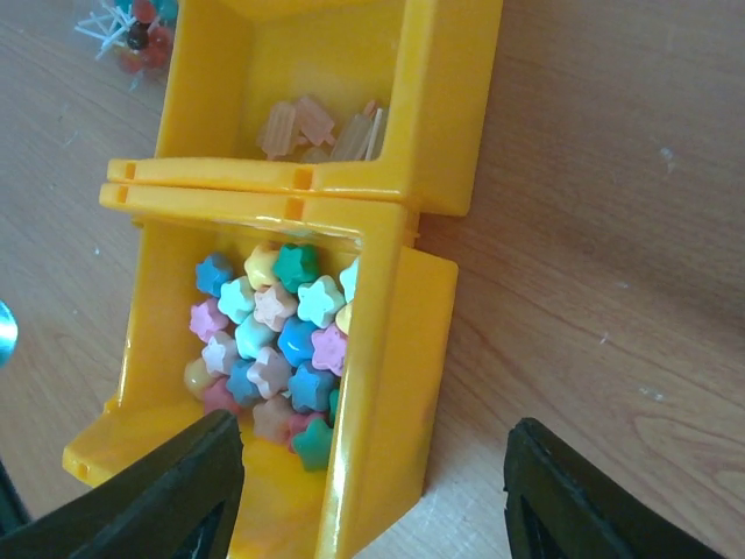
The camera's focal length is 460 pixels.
distance camera the yellow bin at (x=207, y=197)
[A] 30.0 cm [B] 111.5 cm [C] 15.6 cm [D] 57.8 cm
[C]

How much lateral travel brings the tool tip in line with the yellow bin at (x=207, y=197)?
[A] 5.9 cm left [B] 5.9 cm right
[A]

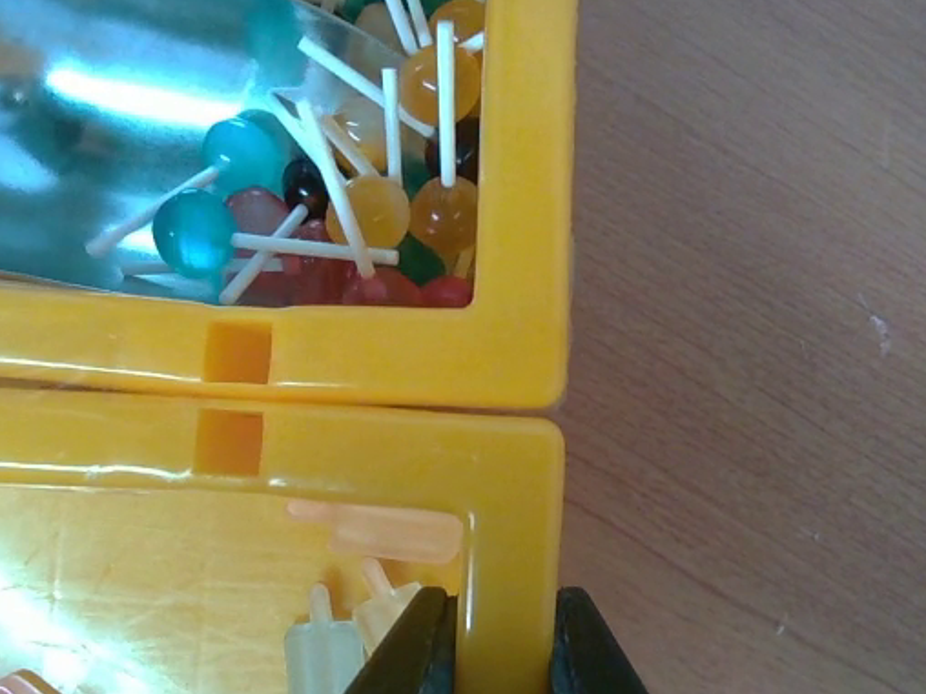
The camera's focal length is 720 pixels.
distance camera the yellow bin at (x=108, y=549)
[A] 27.7 cm [B] 7.7 cm [C] 14.6 cm [D] 52.5 cm
[C]

How much lateral travel brings the tool tip in line with the yellow bin at (x=108, y=549)?
[A] 8.2 cm right [B] 8.2 cm left
[B]

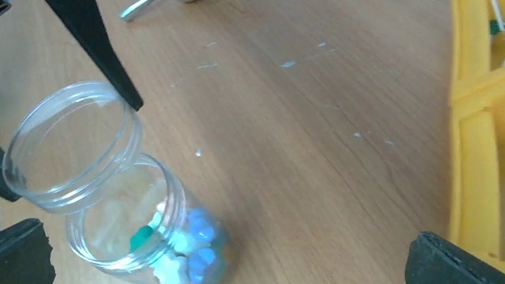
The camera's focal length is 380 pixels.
distance camera the yellow plastic compartment tray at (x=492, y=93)
[A] 15.7 cm [B] 23.5 cm
[B]

How much lateral travel brings the tool tip in line with the yellow plastic compartment tray?
[A] 16.4 cm left [B] 16.4 cm right
[B]

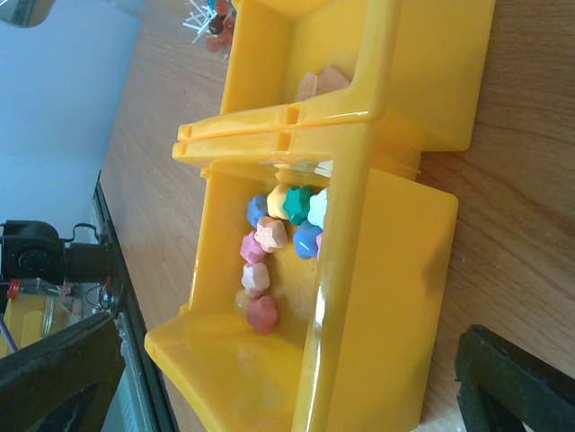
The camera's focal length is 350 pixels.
distance camera the small shiny metal scoop
[A] 30.0 cm [B] 103.8 cm [C] 55.8 cm
[A]

How much lateral travel brings the tool tip in line with the small shiny metal scoop?
[A] 24.1 cm left [B] 24.1 cm right
[A]

